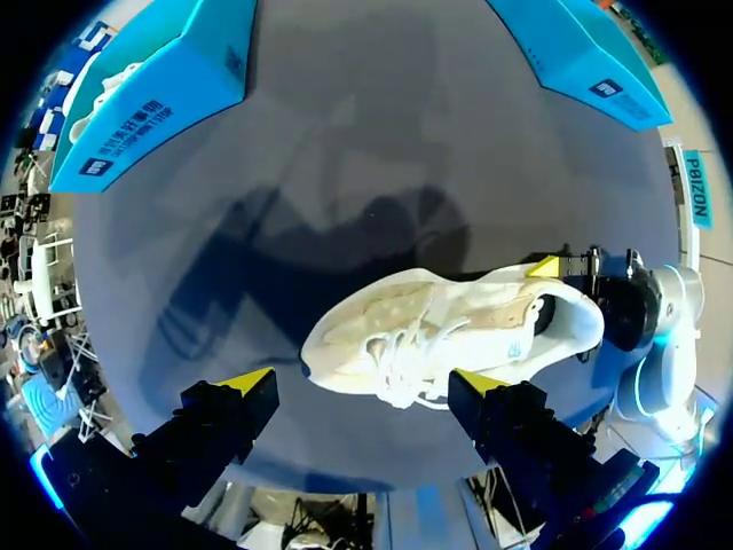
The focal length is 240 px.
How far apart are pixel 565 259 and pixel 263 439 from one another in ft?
1.531

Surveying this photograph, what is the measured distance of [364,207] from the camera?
233 mm

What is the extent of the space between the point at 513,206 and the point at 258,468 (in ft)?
1.860

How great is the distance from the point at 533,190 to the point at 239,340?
399 millimetres

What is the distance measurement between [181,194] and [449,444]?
51.3 cm

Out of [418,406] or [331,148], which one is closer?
[331,148]

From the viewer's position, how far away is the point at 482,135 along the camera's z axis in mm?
215

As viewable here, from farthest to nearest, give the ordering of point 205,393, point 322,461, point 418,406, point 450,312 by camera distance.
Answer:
1. point 322,461
2. point 418,406
3. point 450,312
4. point 205,393

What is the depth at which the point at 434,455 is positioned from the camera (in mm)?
296

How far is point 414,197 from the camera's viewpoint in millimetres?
231

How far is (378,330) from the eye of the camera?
18.2cm

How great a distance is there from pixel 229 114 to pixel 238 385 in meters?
0.300

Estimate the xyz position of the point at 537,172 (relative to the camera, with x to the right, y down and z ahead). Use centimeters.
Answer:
(21.2, -13.3, 22.0)

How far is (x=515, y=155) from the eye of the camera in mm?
217

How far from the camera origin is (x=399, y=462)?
29.8 cm

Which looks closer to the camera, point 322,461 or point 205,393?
point 205,393

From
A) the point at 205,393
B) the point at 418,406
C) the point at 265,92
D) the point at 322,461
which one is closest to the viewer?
the point at 205,393

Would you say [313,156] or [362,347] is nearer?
[362,347]

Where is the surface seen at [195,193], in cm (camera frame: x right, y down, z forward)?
(-20.7, -10.7, 22.9)

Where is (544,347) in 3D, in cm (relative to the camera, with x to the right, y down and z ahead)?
(18.0, 6.7, 18.7)

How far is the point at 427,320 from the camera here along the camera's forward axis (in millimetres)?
172

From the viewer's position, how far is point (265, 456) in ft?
0.994

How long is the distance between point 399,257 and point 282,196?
137mm
